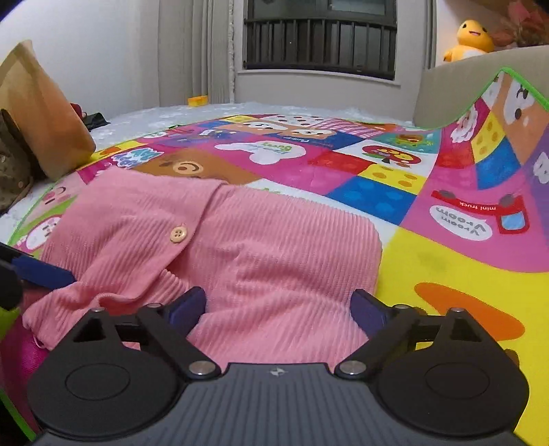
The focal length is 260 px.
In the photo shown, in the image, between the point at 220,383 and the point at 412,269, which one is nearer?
the point at 220,383

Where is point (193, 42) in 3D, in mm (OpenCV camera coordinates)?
(-843, -1899, 1916)

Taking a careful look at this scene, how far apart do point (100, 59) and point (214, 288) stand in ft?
6.896

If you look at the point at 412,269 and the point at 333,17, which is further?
the point at 333,17

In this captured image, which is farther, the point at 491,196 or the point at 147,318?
the point at 491,196

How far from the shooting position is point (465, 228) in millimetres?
246

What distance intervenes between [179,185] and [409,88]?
7.354ft

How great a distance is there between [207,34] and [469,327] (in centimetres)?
277.5

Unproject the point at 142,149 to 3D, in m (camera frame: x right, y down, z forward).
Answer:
(-0.307, -0.189, 0.500)

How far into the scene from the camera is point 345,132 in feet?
2.124

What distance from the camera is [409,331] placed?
0.234 feet

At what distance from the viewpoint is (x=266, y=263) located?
6.00 inches

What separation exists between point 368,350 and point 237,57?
266.6cm

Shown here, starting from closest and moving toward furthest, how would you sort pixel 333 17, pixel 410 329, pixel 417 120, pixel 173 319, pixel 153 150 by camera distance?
1. pixel 410 329
2. pixel 173 319
3. pixel 153 150
4. pixel 417 120
5. pixel 333 17

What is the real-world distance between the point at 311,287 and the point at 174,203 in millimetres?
116

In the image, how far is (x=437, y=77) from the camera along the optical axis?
76.3 cm

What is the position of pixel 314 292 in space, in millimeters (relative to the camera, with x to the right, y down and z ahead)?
(22, 36, 148)

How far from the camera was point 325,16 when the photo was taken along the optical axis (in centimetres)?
164.9

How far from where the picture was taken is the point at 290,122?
2.462 feet

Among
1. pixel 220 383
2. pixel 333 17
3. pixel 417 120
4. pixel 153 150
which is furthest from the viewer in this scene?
pixel 333 17

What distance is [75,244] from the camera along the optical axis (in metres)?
0.146

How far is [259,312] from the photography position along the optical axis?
0.119 m

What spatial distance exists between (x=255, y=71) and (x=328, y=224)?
7.989 feet
